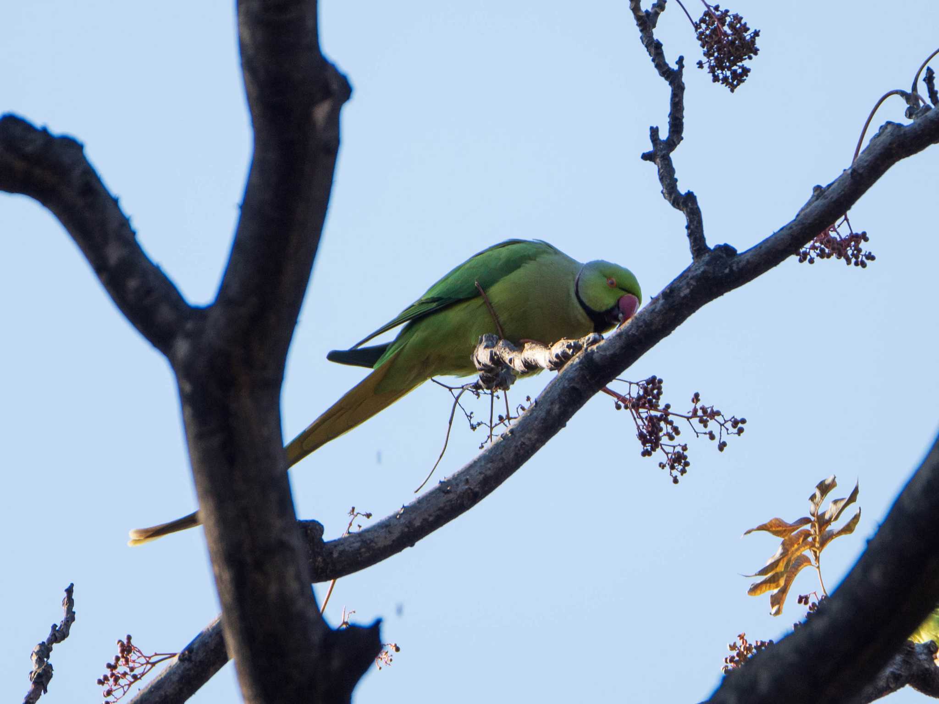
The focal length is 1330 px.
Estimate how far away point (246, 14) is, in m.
0.489
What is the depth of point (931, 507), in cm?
45.7
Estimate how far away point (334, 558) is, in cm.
63.0
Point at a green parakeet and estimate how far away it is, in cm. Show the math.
Position in the image: (457, 329)
Edges: (130, 532), (608, 262)
Apparent span = sqrt((608 - 130)^2 + (532 - 262)^2) = 549 px
Physical span: about 38.0 cm
Distance from the camera = focal length * physical span / apparent span = 1330 * 38.0 / 549 = 92.1 cm
